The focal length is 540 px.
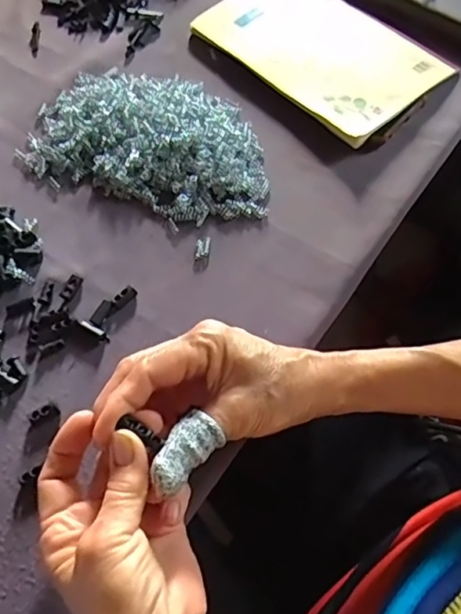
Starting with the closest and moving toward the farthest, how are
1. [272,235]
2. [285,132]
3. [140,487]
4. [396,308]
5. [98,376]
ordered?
[140,487] → [98,376] → [272,235] → [285,132] → [396,308]

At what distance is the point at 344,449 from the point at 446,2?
43.1cm

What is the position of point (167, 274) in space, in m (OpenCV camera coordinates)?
(-0.045, -0.024, 0.395)

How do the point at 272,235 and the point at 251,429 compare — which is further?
the point at 272,235

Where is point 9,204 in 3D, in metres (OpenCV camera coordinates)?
(-0.170, -0.079, 0.427)

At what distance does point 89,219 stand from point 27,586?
0.245 metres

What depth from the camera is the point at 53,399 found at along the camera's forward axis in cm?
35.7

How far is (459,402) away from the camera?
319 millimetres

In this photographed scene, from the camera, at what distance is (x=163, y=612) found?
24.9cm

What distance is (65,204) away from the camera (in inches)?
16.80

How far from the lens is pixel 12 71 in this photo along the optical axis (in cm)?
49.9

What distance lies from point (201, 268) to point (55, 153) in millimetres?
160

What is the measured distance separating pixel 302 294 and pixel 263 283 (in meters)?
0.029

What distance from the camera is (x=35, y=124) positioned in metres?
0.462

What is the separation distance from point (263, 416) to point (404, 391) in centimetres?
8.9

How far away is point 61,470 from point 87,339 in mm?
95

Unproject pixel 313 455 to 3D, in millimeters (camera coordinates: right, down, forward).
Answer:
(64, 113, 414)

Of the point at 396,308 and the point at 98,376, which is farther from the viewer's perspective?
the point at 396,308

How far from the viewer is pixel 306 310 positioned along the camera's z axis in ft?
1.226

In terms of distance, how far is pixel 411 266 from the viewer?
0.809 metres

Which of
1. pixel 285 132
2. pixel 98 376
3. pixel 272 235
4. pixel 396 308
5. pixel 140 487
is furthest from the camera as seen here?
pixel 396 308

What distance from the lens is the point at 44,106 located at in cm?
47.1

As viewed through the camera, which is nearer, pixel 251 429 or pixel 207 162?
pixel 251 429
